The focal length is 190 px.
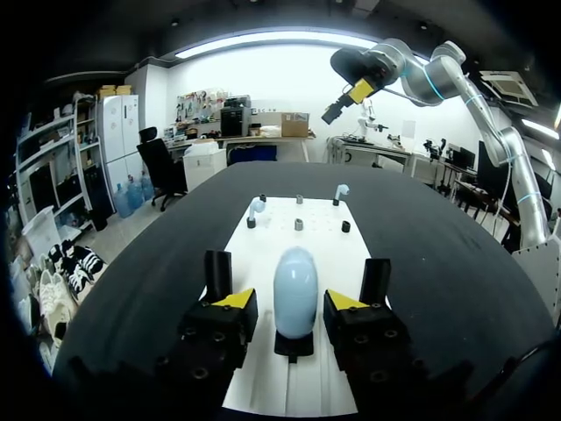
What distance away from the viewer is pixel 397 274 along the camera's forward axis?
17.3cm

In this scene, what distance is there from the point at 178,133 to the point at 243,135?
1.463 m

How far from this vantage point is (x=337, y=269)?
6.71 inches

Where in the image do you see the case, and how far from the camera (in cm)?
(296, 294), 8.3 cm

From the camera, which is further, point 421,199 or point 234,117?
point 234,117

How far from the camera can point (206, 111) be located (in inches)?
101.17

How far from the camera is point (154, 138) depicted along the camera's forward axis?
1.503m

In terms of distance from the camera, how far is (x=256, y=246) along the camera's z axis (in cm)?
19.8

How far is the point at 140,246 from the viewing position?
19.6 cm

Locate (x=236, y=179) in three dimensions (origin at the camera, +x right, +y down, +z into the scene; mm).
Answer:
(-147, -107, 455)

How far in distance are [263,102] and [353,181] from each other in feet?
9.299

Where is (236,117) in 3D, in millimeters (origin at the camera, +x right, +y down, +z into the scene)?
(-792, -1430, 2201)

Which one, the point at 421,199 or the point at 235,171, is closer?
the point at 421,199

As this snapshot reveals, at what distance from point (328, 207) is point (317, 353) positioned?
22.7cm

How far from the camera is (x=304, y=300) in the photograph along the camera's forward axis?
0.273 feet

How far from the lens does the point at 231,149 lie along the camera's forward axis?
2.568m

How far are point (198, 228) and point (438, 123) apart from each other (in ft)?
13.392

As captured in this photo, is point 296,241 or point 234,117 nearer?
point 296,241
